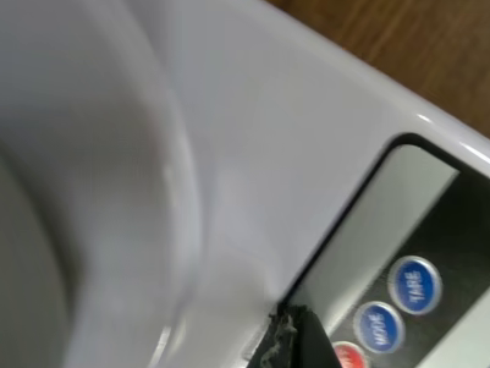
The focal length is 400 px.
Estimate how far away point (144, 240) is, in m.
0.081
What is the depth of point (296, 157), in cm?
8.2
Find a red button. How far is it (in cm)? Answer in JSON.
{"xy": [350, 355], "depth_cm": 9.8}
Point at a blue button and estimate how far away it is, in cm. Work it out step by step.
Location: (413, 279)
Edges: (391, 296), (436, 274)
Span in the image = √((436 - 391)² + (296 - 274)²) = 50 px
Actual span ≈ 1.1 cm
Depth = focal length × actual span / span in the image = 400 × 1.1 / 50 = 8.8 cm
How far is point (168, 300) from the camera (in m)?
0.084
